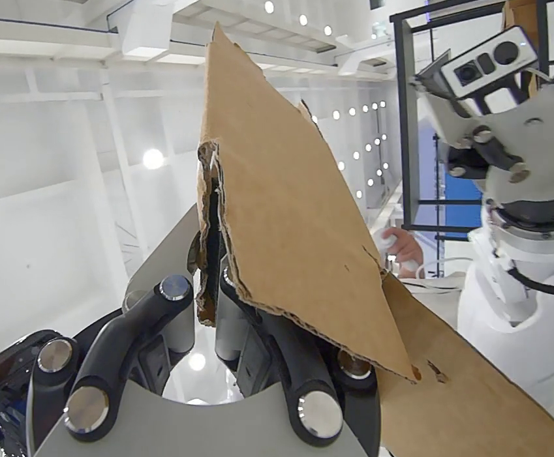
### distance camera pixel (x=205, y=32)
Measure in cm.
around 383 cm

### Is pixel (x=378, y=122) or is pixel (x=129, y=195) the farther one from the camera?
pixel (x=378, y=122)

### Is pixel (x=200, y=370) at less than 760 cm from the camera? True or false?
true

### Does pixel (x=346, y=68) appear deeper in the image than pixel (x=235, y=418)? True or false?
true

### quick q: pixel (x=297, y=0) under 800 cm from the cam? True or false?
true

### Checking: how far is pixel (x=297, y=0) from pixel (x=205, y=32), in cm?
around 214 cm

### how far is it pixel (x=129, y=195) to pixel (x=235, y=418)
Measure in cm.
around 348 cm

